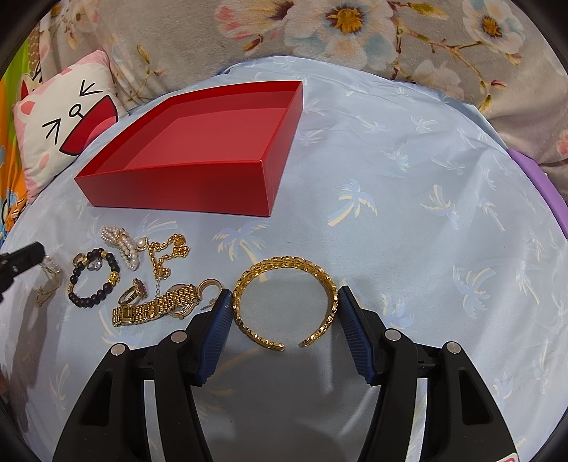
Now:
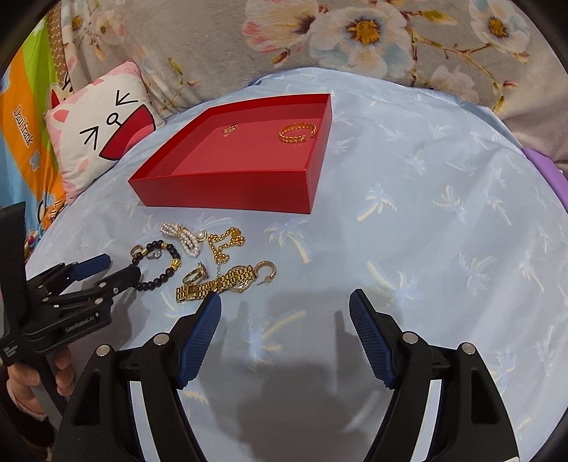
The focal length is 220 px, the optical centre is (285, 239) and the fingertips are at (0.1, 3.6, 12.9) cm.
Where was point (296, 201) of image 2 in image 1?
[252, 200]
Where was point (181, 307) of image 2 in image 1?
[119, 332]
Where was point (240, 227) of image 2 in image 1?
[185, 234]
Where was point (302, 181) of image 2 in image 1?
[259, 174]
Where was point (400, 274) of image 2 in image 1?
[383, 298]
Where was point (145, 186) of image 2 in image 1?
[93, 184]
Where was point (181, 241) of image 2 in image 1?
[120, 250]
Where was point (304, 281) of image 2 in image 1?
[262, 305]
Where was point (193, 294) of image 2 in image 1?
[128, 318]
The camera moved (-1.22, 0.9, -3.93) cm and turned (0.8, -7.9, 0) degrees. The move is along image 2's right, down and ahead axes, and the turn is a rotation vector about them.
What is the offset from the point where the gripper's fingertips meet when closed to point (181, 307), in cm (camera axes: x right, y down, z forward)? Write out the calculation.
Match in image 1: (119, 332)
Lens distortion: too large to triangulate
Estimated depth ≈ 16.2 cm
Right of the camera ≈ -8.6 cm
Down from the camera ≈ 5.6 cm
From the fingertips = (right, down, depth) − fingertips = (-8.6, 5.6, 16.2) − (0.1, 3.6, 12.9) = (-8.7, 2.0, 3.3) cm
Between the fingers? no
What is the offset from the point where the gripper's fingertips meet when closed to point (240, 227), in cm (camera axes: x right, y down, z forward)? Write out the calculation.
Match in image 1: (185, 234)
Lens distortion: too large to triangulate
Estimated depth ≈ 20.9 cm
Right of the camera = (x − centre x) × depth ÷ focal length = (240 − 285) × 20.9 ÷ 220 = -4.3 cm
Down from the camera = (y − centre y) × depth ÷ focal length = (227 − 239) × 20.9 ÷ 220 = -1.1 cm
From the fingertips = (right, down, depth) − fingertips = (-4.3, -1.1, 20.9) − (0.1, 3.6, 12.9) = (-4.4, -4.7, 8.0) cm
Between the fingers? no
